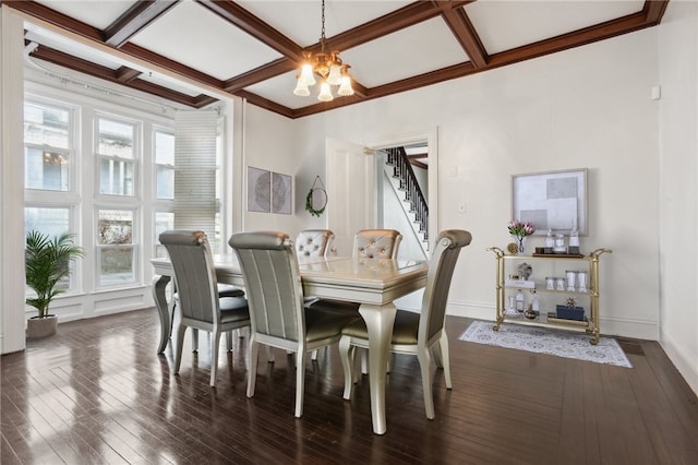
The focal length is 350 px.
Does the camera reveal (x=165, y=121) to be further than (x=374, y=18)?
Yes

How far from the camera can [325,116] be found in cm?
532

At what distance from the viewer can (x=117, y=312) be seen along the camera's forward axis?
14.1 ft

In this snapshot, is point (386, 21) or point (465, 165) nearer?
point (386, 21)

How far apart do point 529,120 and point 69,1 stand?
4.43 meters

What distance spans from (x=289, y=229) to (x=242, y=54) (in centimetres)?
255

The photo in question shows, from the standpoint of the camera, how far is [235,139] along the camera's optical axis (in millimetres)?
4750

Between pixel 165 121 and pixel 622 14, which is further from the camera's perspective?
pixel 165 121

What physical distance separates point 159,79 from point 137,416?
13.2 feet

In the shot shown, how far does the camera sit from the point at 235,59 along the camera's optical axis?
3965 mm

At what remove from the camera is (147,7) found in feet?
9.42

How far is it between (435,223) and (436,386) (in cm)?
235

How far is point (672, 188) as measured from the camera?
8.87ft

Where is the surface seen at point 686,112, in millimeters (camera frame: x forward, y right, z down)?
(2365, 2311, -818)

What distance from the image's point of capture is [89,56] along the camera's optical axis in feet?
12.5

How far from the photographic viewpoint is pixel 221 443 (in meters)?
1.63

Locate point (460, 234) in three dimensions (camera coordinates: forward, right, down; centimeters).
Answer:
(189, 61, 1)

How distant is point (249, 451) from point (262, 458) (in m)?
0.09

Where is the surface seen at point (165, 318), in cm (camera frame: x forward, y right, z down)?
(281, -149, 70)

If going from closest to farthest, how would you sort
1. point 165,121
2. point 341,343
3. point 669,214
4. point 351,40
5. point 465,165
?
point 341,343, point 669,214, point 351,40, point 465,165, point 165,121

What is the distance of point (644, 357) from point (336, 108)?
14.8 ft

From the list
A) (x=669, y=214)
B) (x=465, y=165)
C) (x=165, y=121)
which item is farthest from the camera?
(x=165, y=121)

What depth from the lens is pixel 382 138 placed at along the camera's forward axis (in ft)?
15.5
